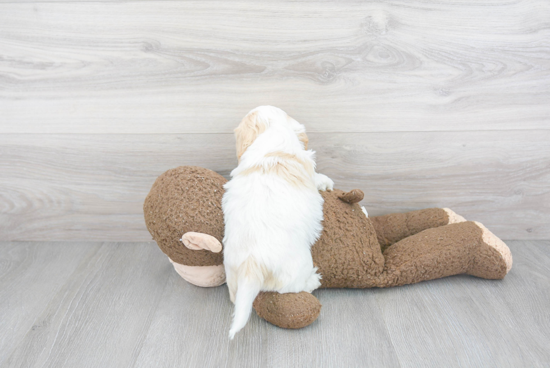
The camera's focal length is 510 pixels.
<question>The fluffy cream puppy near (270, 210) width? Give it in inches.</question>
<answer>About 5.4 inches across.</answer>
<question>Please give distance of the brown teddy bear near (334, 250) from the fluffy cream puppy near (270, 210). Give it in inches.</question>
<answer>It comes to 5.0 inches.</answer>
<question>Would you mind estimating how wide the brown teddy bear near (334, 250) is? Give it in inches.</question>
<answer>Just about 7.8 inches.</answer>
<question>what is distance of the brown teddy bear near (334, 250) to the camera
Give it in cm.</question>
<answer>75.5 centimetres or so.</answer>
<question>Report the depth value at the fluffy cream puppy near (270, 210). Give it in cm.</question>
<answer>About 69.3 centimetres.</answer>
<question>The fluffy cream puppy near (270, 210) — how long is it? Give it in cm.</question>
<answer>I'd put the fluffy cream puppy near (270, 210) at 32.0 centimetres.</answer>
